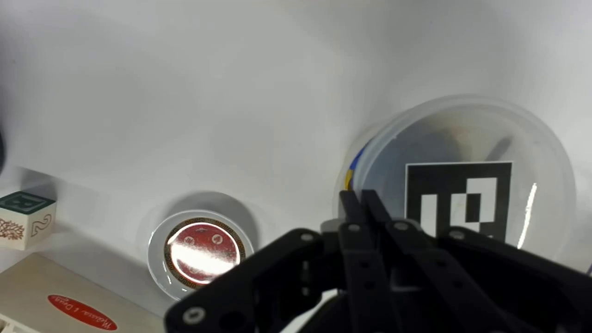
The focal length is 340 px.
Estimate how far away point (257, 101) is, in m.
0.255
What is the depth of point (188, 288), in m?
0.286
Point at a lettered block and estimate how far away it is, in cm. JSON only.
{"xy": [30, 222], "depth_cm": 24.8}
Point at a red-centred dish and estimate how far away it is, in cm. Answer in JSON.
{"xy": [157, 246], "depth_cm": 27.7}
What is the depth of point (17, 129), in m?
0.261
